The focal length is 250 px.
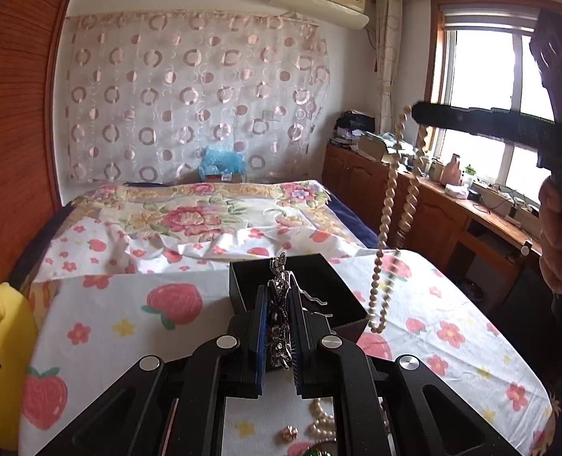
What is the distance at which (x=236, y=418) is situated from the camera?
180mm

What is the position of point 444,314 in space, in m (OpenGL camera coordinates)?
(0.269, -0.141, -0.330)

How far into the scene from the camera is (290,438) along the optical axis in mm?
166

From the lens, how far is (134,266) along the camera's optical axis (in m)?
0.640

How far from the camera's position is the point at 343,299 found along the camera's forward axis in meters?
0.289

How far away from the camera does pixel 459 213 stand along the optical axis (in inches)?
44.19

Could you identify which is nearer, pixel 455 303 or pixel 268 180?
pixel 455 303

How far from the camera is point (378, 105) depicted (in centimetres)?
192.9

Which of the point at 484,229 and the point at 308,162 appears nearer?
the point at 484,229

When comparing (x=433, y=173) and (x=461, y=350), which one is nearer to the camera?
(x=461, y=350)

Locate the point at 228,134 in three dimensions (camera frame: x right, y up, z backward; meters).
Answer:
(-0.439, 0.781, -1.965)

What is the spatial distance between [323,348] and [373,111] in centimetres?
242.9

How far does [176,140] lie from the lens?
180.9 centimetres

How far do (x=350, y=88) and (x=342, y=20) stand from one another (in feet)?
2.277

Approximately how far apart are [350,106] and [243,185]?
58.31 inches

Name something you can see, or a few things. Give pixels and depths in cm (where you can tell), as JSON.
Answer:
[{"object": "white strawberry-print sheet", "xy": [173, 304], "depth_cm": 29.4}, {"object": "open black jewelry box", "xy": [246, 284], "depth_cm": 31.0}, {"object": "floral quilt", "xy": [197, 214], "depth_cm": 111.6}, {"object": "cluttered wooden cabinet", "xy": [442, 207], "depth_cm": 123.2}, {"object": "pearl necklace", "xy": [387, 210]}]

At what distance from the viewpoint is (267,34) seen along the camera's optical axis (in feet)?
5.266

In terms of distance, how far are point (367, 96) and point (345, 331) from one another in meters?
2.461
